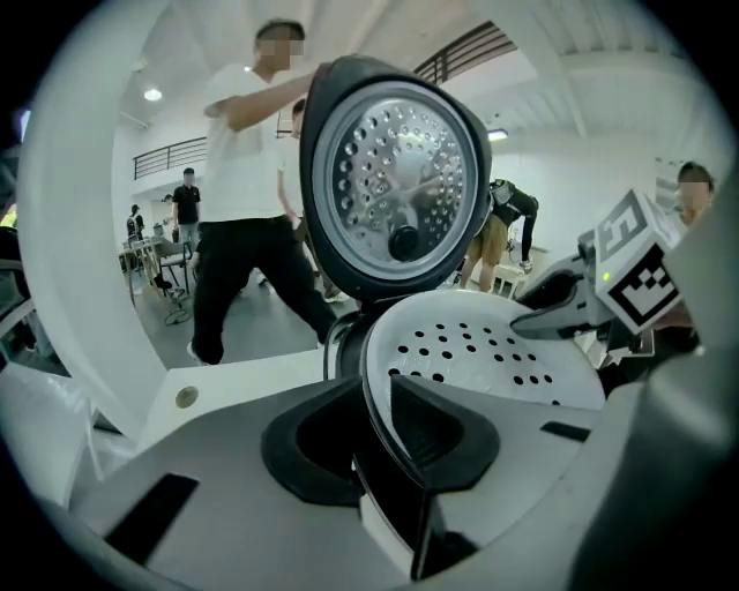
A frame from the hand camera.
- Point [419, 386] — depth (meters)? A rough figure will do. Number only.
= 0.08
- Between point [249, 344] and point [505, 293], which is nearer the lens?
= point [249, 344]
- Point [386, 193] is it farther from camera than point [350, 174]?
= Yes.
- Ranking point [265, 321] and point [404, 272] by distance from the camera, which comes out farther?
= point [265, 321]
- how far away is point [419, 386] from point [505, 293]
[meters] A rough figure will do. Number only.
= 2.66
